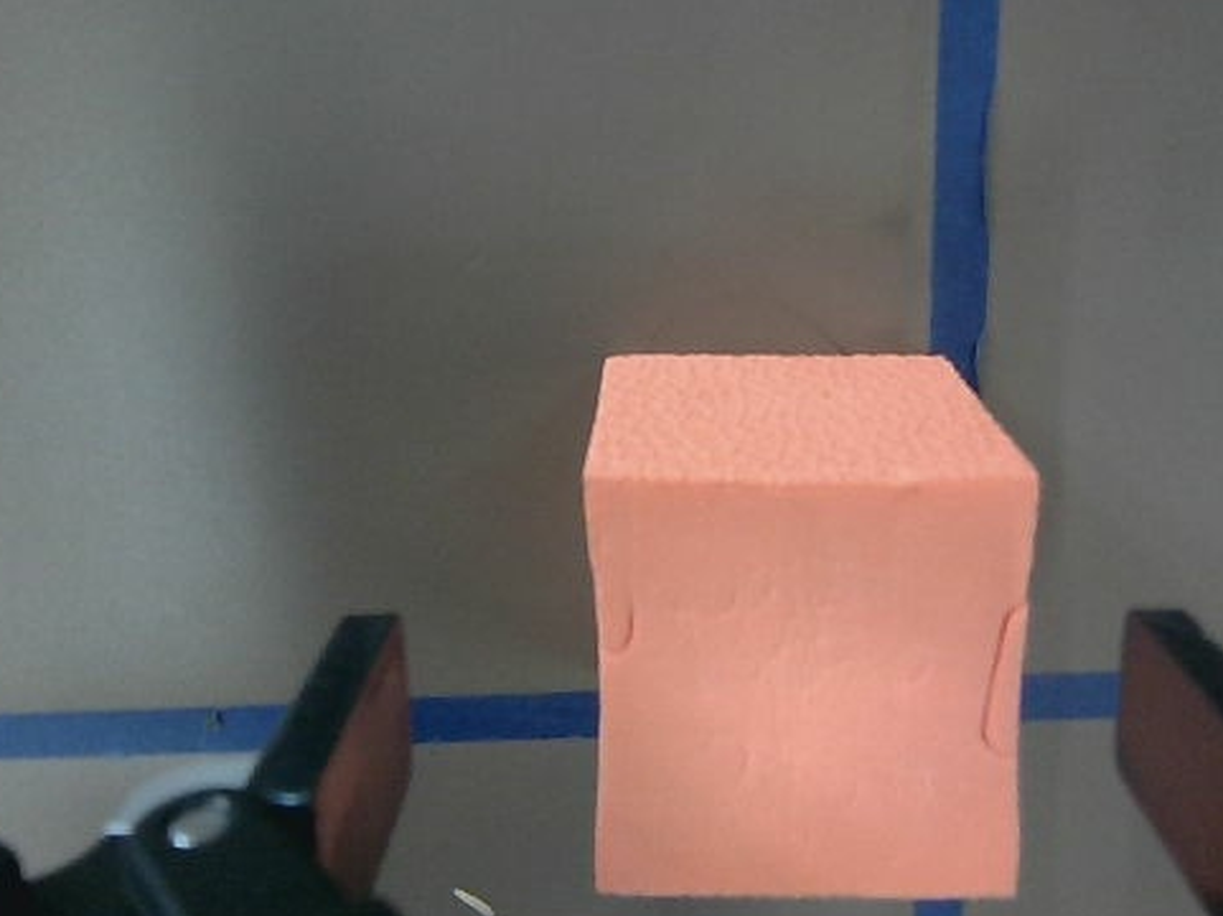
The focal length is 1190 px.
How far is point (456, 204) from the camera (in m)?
0.205
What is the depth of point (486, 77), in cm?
20.0
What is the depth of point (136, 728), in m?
0.232
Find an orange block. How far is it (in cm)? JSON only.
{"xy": [809, 525], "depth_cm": 15.6}
